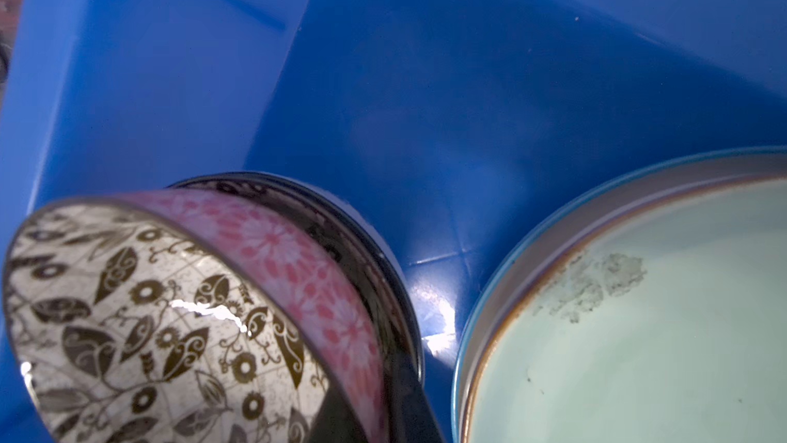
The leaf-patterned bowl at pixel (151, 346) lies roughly 83 mm from the fingertips.
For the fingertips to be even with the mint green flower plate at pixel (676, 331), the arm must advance 21 mm.
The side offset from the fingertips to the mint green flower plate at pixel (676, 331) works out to 105 mm to the right.
